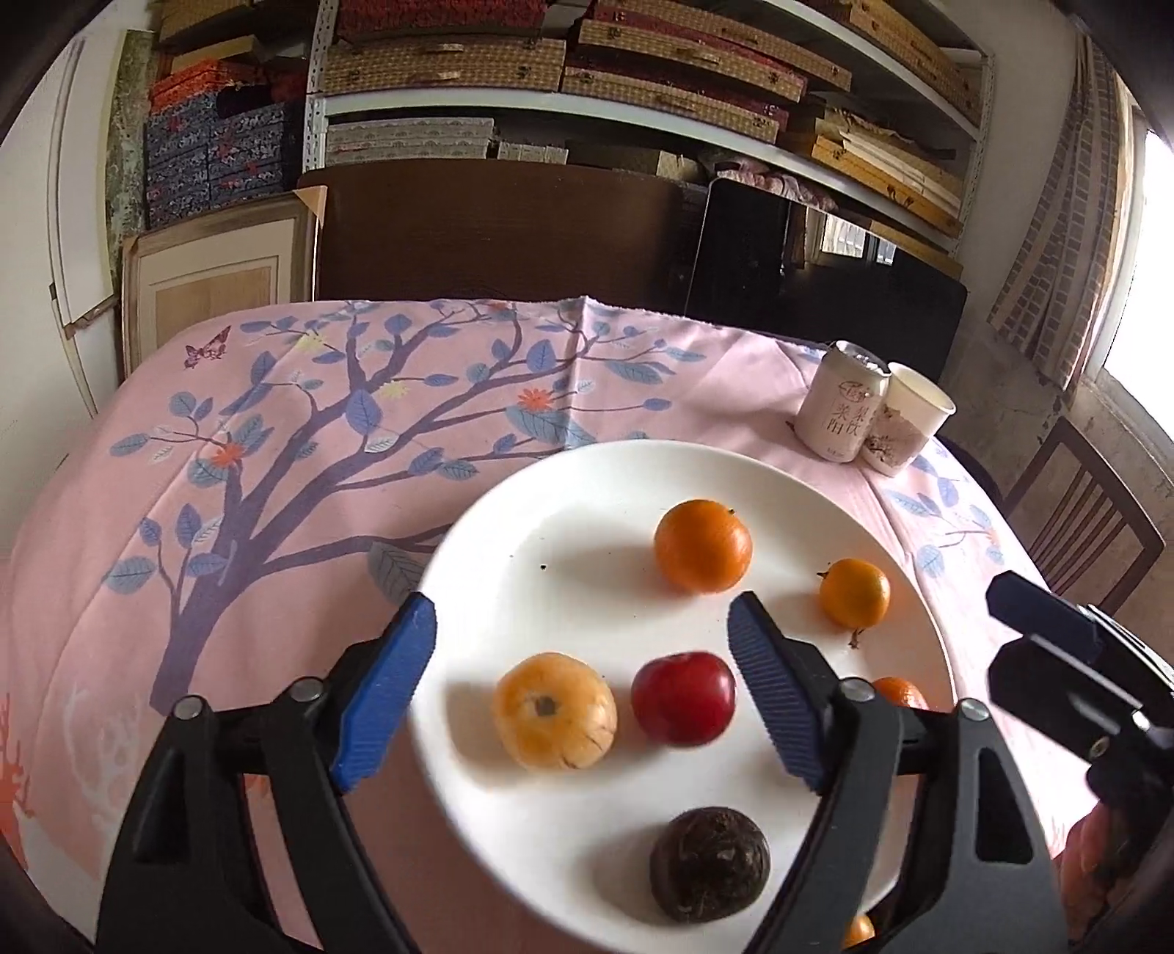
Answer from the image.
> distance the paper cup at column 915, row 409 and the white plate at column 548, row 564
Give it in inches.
12.3
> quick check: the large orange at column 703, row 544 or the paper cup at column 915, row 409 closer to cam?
large orange
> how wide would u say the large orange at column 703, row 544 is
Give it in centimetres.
4.5
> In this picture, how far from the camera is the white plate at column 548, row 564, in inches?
8.4
